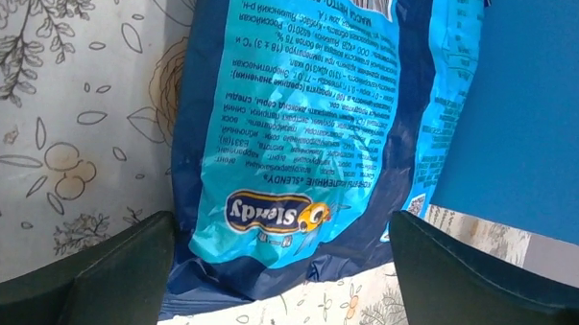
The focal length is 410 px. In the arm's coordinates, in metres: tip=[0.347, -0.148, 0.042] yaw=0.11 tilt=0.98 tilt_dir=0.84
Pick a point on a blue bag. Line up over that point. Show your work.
Blue bag: at (333, 47)
Spot straight below the gripper: (283, 214)
Error right in the picture ≈ 0.014 m
Error up in the picture ≈ 0.058 m
Picture right, in the arm's axes = (cos(yaw), sin(yaw)) = (cos(0.11), sin(0.11)) = (0.994, 0.110)
Picture up, in the arm's axes = (-sin(yaw), cos(yaw)) = (-0.110, 0.994)
Move = error right × picture right + error up × picture up = 0.014 × (0.994, 0.110) + 0.058 × (-0.110, 0.994) = (0.008, 0.059) m
Target = tip + move = (0.347, -0.148) + (0.008, 0.059) = (0.355, -0.089) m
Length of the move = √(0.008² + 0.059²) = 0.060 m
Lined up before moving (within 0.02 m)? 0.060 ≥ 0.02, so no
